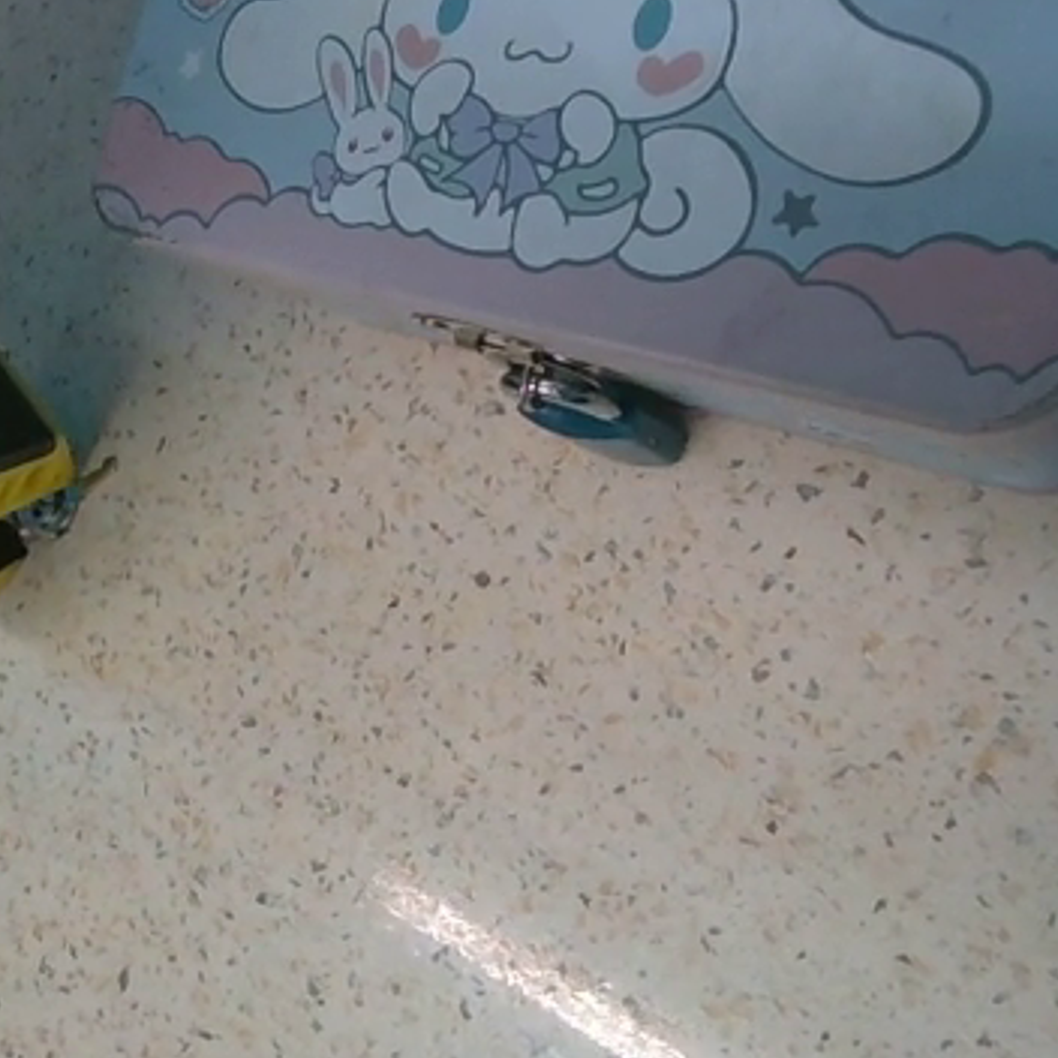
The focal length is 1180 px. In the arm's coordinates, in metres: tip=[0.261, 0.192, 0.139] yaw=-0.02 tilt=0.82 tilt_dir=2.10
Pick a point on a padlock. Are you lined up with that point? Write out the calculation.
Padlock: at (599, 410)
Going straight down, the gripper lands at: (876, 811)
Error right in the image ≈ -0.034 m
Error up in the image ≈ 0.068 m
Image right, in the arm's axes = (cos(yaw), sin(yaw)) = (cos(-0.02), sin(-0.02)) = (1.000, -0.020)
Image up, in the arm's axes = (-sin(yaw), cos(yaw)) = (0.020, 1.000)
Move = error right × image right + error up × image up = -0.034 × (1.000, -0.020) + 0.068 × (0.020, 1.000) = (-0.033, 0.069) m
New position = tip + move = (0.261, 0.192) + (-0.033, 0.069) = (0.228, 0.261) m
Distance to move = √((-0.033)² + 0.069²) = 0.076 m
Lined up (within 0.02 m)? 0.076 ≥ 0.02, so no
